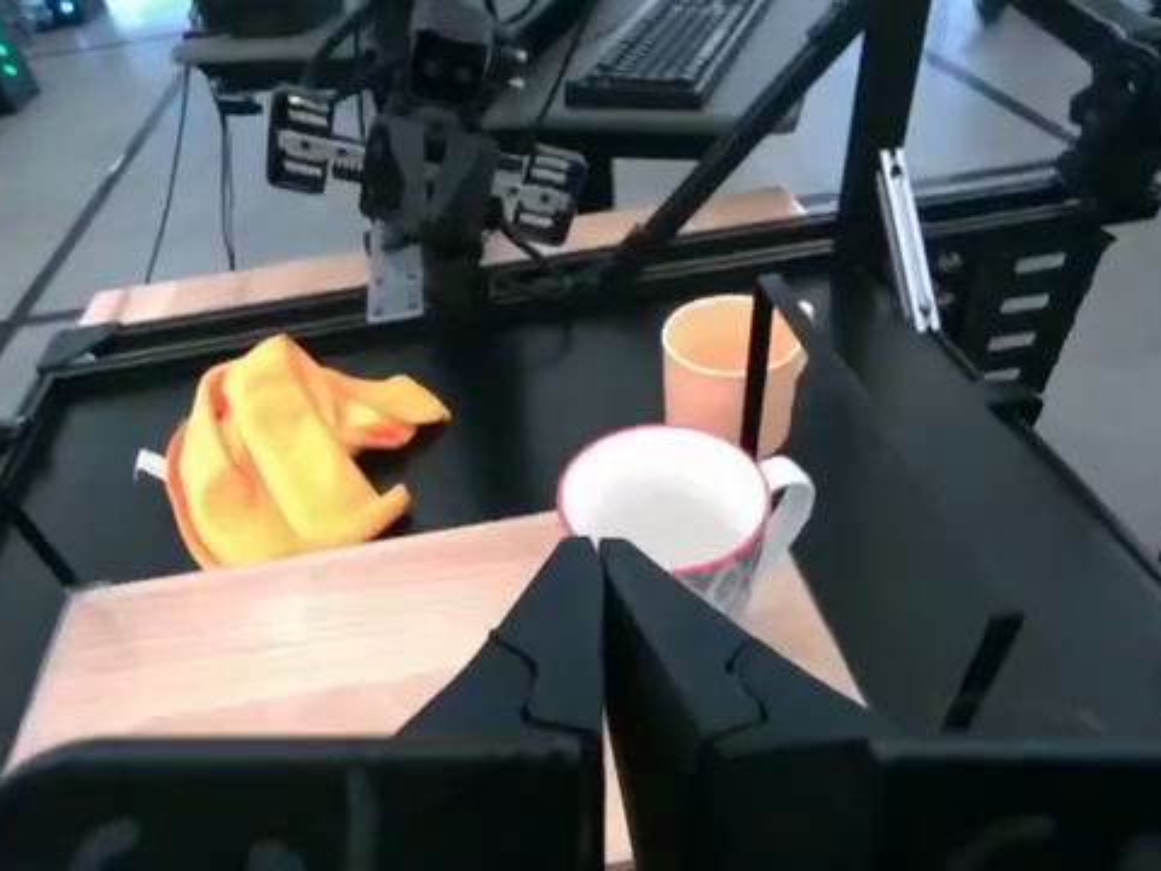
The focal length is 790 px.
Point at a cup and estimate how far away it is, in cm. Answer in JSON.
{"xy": [661, 487], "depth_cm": 32.2}
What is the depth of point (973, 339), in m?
0.781
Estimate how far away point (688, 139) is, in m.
0.874
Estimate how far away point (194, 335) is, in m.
0.735
